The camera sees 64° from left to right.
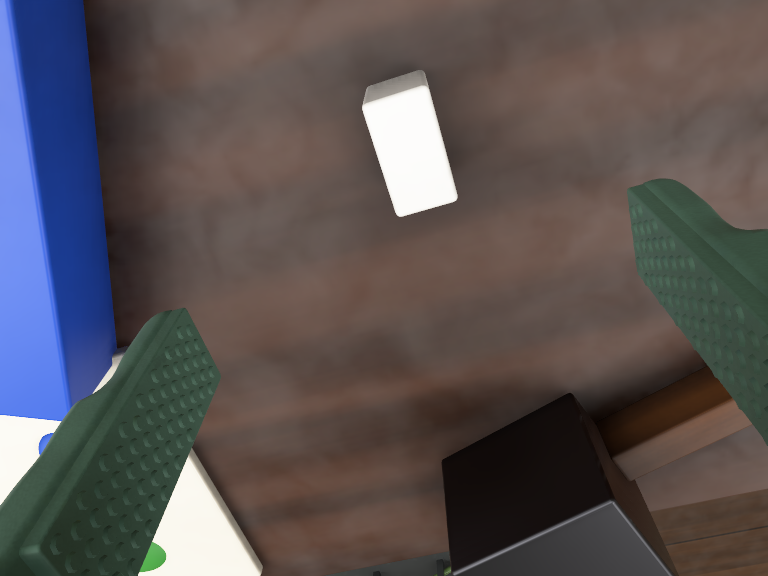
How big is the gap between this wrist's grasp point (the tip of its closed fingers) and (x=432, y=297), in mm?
144

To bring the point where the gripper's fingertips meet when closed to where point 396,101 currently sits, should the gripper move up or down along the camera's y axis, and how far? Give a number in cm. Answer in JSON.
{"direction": "up", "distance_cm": 6.5}

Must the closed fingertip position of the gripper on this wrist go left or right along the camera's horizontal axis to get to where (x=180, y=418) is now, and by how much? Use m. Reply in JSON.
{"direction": "left", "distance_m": 0.049}

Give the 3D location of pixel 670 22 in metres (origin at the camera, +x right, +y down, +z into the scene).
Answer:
(0.107, -0.100, 0.232)

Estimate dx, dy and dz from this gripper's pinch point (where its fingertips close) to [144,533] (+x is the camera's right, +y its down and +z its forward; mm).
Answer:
(-49, 44, -34)

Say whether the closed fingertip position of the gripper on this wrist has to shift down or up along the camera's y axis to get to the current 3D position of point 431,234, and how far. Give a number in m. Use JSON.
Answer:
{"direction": "up", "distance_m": 0.024}

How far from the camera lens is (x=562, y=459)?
0.924 ft

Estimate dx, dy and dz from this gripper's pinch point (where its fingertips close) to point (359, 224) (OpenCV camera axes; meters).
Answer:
(-0.016, -0.029, 0.126)

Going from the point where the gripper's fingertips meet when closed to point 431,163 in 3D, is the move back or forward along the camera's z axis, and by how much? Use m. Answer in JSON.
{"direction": "forward", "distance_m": 0.076}

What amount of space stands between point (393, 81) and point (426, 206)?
0.050m

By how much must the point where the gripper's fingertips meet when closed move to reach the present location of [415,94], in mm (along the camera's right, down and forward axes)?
(5, -67, 64)

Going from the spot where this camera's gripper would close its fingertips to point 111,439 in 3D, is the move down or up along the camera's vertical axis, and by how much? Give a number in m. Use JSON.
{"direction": "down", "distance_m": 0.026}

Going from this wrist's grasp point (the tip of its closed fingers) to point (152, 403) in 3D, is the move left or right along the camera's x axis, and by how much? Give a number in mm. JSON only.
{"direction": "left", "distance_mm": 52}

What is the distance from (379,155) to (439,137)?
0.87 inches

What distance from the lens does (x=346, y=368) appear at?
1.013 ft

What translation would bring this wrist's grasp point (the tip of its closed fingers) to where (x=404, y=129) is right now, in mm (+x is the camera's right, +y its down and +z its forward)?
(2, -56, 70)

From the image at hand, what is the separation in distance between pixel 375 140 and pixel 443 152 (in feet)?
0.081

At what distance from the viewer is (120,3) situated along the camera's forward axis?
23.2 cm

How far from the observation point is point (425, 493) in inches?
13.71

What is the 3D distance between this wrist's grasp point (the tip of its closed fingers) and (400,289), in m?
0.141
